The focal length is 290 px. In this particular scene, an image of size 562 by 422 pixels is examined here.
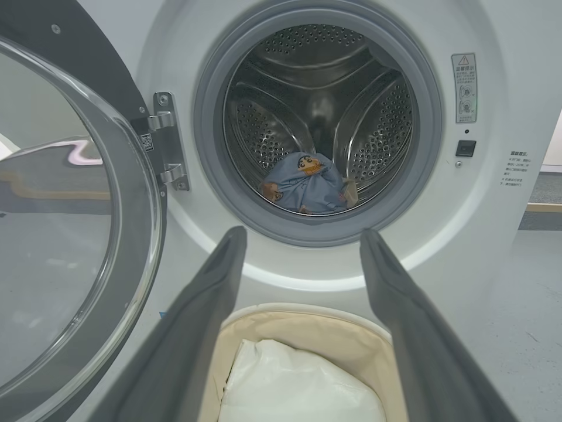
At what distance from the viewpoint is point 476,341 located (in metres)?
0.623

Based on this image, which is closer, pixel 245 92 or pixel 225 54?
pixel 225 54

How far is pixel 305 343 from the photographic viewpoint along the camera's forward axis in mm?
514

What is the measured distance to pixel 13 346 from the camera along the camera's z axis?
266 millimetres

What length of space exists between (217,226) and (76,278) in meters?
0.204

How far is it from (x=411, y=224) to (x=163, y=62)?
0.403 m

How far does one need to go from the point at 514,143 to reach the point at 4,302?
546mm

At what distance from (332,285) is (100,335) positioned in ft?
1.055

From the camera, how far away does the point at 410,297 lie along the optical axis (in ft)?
0.223

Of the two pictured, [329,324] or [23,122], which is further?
[329,324]

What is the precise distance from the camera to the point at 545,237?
962 millimetres

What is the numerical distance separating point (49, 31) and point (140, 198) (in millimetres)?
159

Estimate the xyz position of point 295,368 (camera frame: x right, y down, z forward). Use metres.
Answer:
(0.024, 0.266, 0.487)

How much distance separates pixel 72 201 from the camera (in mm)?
291

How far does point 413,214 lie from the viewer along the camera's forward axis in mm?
406

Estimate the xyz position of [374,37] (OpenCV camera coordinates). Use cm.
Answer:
(10.4, -19.5, 30.5)

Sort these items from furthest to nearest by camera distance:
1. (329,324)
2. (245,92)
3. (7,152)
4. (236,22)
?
(245,92) > (329,324) > (236,22) > (7,152)

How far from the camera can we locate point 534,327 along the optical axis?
647 millimetres

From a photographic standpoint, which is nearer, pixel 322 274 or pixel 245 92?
pixel 322 274

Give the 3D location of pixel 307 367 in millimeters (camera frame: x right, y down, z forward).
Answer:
(45, 266, 490)

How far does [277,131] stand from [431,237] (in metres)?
0.477

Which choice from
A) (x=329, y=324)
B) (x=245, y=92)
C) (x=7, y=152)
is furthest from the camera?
(x=245, y=92)

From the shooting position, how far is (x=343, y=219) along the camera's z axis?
46.7cm
